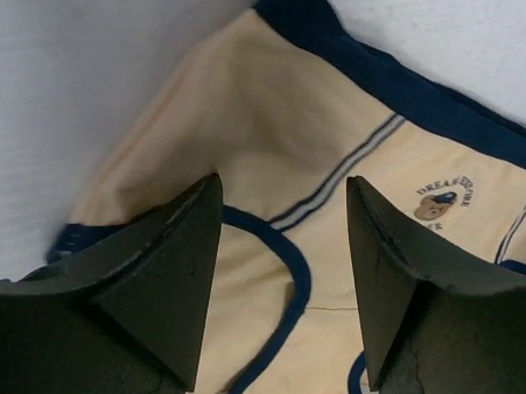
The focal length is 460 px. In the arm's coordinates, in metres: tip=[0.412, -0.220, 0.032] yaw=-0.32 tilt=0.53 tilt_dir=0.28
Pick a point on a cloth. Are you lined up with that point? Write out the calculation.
Cloth: at (283, 105)
Where the gripper would land: (272, 164)
Gap right in the picture ≈ 0.004 m
Gap up in the picture ≈ 0.024 m
Picture right, in the arm's axes = (cos(yaw), sin(yaw)) = (cos(-0.32), sin(-0.32)) = (0.949, -0.315)
Picture up, in the arm's axes = (-sin(yaw), cos(yaw)) = (0.315, 0.949)
Move = gap right × picture right + gap up × picture up = 0.004 × (0.949, -0.315) + 0.024 × (0.315, 0.949) = (0.011, 0.022) m
Target = tip + move = (0.412, -0.220) + (0.011, 0.022) = (0.423, -0.198) m
Distance to move = √(0.011² + 0.022²) = 0.025 m
Lined up (within 0.02 m)? 0.025 ≥ 0.02, so no
